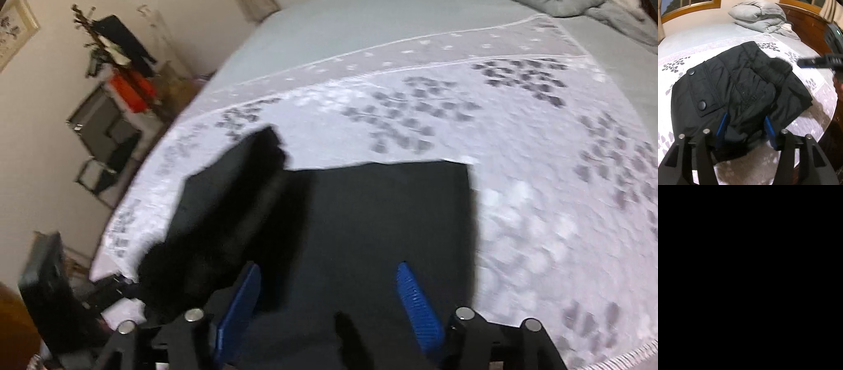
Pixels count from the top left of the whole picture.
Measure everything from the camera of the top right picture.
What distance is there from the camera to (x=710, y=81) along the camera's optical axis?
149 millimetres

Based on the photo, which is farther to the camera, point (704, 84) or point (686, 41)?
point (686, 41)

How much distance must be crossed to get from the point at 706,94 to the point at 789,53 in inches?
22.83

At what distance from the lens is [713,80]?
15.1 cm

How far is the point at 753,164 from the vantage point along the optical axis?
0.470 ft

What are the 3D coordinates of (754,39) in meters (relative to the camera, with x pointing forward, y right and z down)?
(0.599, 0.034, -0.415)

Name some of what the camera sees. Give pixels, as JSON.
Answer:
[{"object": "grey duvet", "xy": [763, 15]}, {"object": "patterned bedspread", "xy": [660, 91]}, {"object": "black pants", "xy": [739, 88]}]

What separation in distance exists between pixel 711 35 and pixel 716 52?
17.07 inches

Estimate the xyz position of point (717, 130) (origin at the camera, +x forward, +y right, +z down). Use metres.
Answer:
(0.077, -0.032, 0.038)

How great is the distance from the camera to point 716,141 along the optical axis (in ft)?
0.213

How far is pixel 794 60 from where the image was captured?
456mm

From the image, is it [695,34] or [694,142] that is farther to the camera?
[695,34]

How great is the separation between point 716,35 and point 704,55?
405mm

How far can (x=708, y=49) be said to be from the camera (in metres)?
0.436

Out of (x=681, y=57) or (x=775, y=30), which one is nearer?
(x=681, y=57)

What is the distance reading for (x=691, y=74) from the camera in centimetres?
15.3

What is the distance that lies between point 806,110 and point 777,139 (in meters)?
0.257

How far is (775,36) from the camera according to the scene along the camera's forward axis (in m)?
0.755
